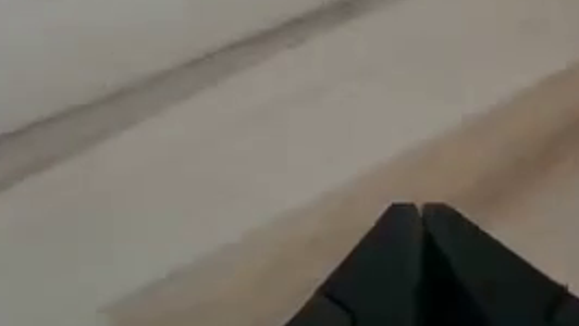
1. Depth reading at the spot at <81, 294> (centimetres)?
16.2
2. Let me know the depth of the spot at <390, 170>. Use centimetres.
16.6
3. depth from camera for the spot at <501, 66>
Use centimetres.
17.7
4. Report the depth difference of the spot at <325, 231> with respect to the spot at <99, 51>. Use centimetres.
-3.8
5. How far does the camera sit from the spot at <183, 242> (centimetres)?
16.4
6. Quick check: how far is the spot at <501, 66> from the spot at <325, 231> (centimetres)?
6.4
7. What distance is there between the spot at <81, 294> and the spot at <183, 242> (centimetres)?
2.4
